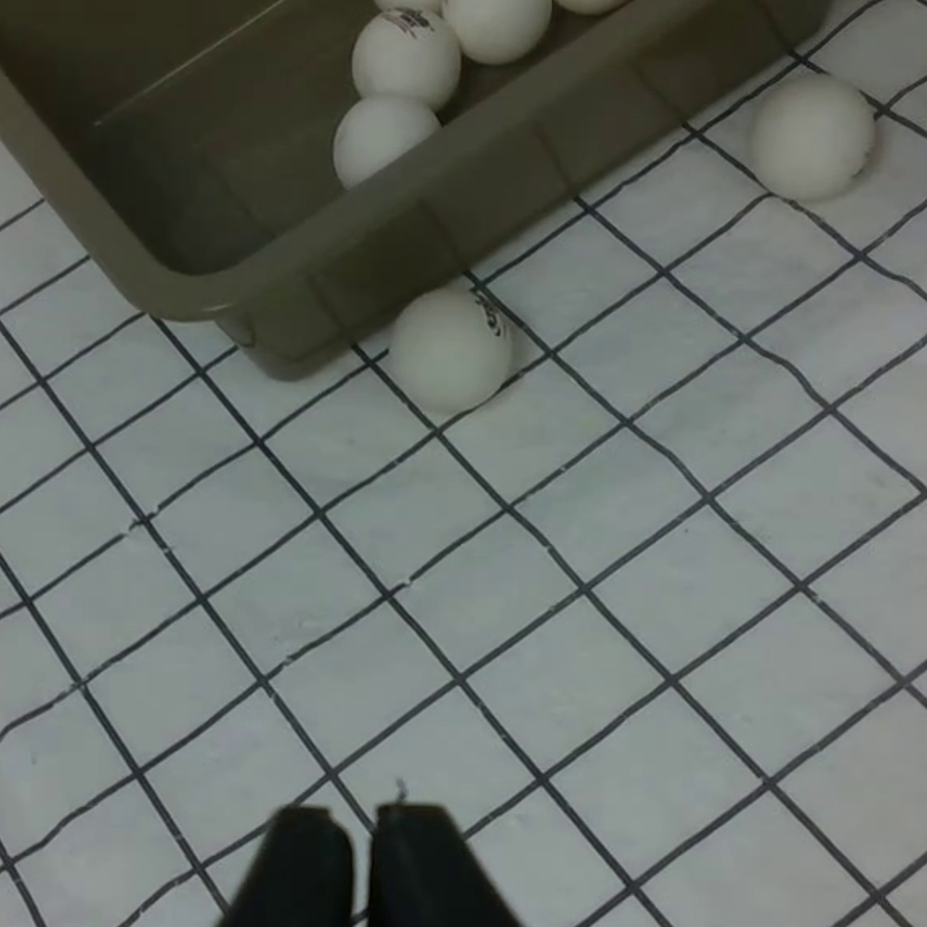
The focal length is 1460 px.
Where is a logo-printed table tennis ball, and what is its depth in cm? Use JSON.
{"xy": [408, 54], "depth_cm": 51.0}
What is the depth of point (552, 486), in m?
0.462
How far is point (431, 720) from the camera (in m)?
0.433
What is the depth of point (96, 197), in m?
0.448
